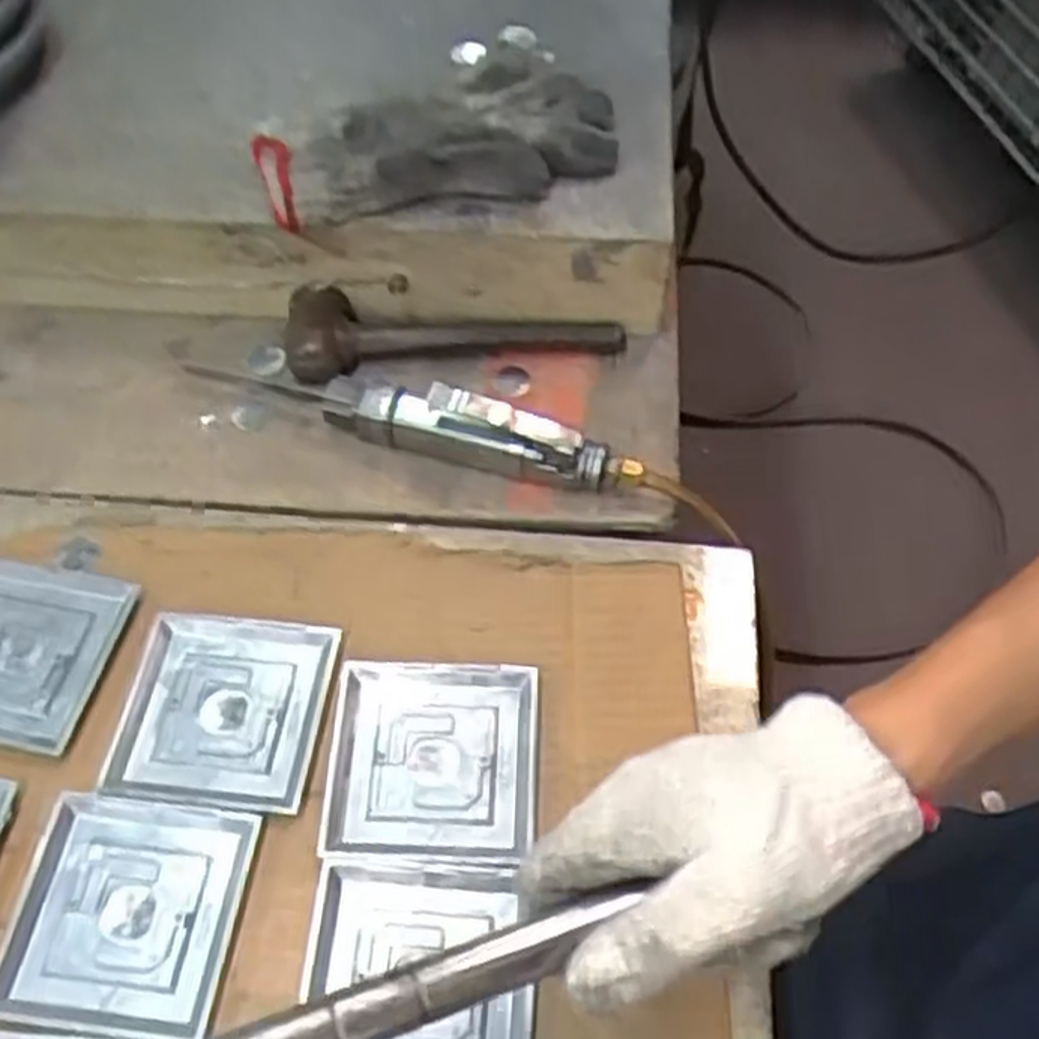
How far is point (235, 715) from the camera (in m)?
0.473
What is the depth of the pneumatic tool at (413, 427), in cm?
55.3
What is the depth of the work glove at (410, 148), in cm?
61.0
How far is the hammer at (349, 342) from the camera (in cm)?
60.0
